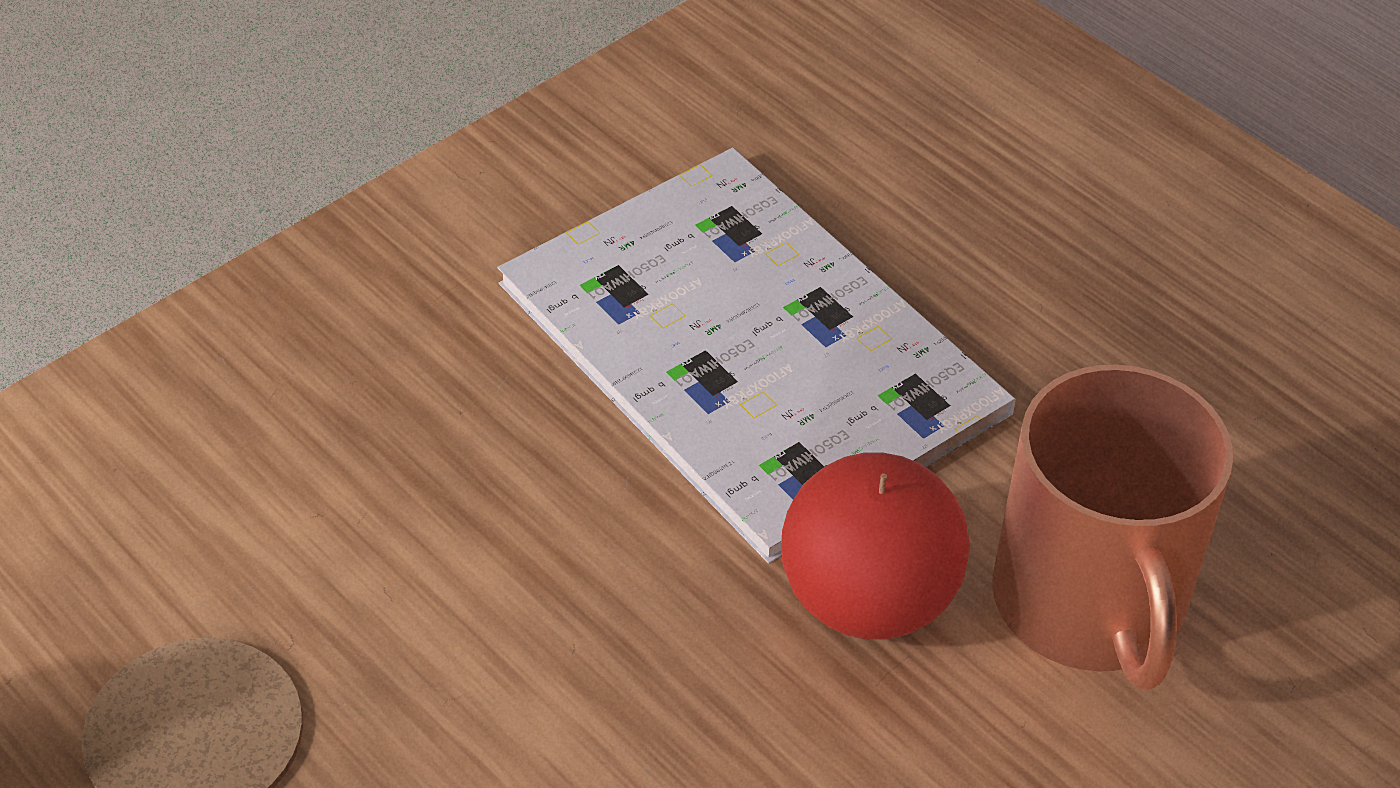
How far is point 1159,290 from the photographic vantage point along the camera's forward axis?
106.2 cm

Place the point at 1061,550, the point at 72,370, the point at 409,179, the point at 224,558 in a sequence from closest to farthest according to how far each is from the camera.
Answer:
the point at 1061,550 → the point at 224,558 → the point at 72,370 → the point at 409,179

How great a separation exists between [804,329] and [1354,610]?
27.8 centimetres

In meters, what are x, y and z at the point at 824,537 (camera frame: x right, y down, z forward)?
(0.050, 0.058, 0.880)

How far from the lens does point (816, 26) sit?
119.1 centimetres

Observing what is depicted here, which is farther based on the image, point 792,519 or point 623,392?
point 623,392

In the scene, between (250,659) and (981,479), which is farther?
(981,479)

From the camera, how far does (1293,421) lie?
1.007 metres

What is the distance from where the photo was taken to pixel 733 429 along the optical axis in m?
0.983

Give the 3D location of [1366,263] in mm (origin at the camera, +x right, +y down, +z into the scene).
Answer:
(330, -65, 1076)

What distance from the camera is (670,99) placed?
1.149m

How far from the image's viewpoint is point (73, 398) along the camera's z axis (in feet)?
3.297

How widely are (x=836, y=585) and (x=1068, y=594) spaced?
9.5 centimetres

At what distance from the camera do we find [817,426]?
0.985m

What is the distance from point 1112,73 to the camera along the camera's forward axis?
1169mm

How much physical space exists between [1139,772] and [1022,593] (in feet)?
0.283

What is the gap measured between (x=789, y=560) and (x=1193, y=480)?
0.566 feet
